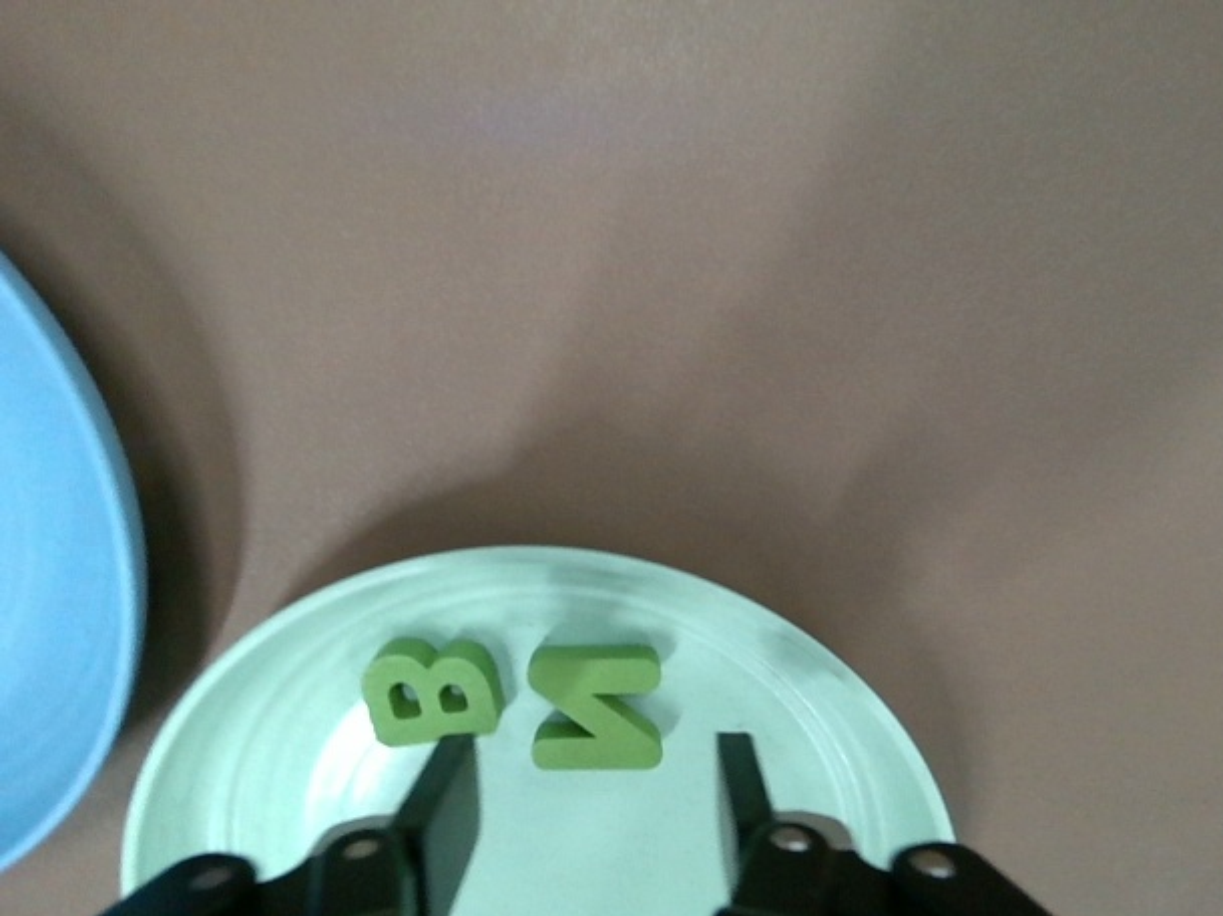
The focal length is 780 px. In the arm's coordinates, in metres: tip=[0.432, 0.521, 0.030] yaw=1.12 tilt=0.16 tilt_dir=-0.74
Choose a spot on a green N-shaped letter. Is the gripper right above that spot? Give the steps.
Green N-shaped letter: pixel (605, 734)
Going straight down, the gripper lands at: (604, 715)
Error right in the picture ≈ 0.000 m
Error up in the picture ≈ -0.005 m
Picture right, in the arm's axes = (cos(yaw), sin(yaw)) = (cos(1.12), sin(1.12)) = (0.436, 0.900)
Picture up, in the arm's axes = (-sin(yaw), cos(yaw)) = (-0.900, 0.436)
Move = error right × picture right + error up × picture up = 0.000 × (0.436, 0.900) + (-0.005) × (-0.900, 0.436) = (0.005, -0.002) m
Goal = tip + move = (0.432, 0.521) + (0.005, -0.002) = (0.437, 0.519) m
Distance to move = √(0.005² + (-0.002)²) = 0.005 m
Lined up (within 0.02 m)? 0.005 < 0.02, so yes
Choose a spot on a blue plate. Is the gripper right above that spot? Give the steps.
Blue plate: pixel (73, 581)
Going straight down, the gripper lands at: (604, 715)
Error right in the picture ≈ -0.126 m
Error up in the picture ≈ 0.032 m
Picture right, in the arm's axes = (cos(yaw), sin(yaw)) = (cos(1.12), sin(1.12)) = (0.436, 0.900)
Picture up, in the arm's axes = (-sin(yaw), cos(yaw)) = (-0.900, 0.436)
Move = error right × picture right + error up × picture up = -0.126 × (0.436, 0.900) + 0.032 × (-0.900, 0.436) = (-0.084, -0.099) m
Goal = tip + move = (0.432, 0.521) + (-0.084, -0.099) = (0.348, 0.422) m
Distance to move = √((-0.084)² + (-0.099)²) = 0.130 m
Lined up (within 0.02 m)? 0.130 ≥ 0.02, so no
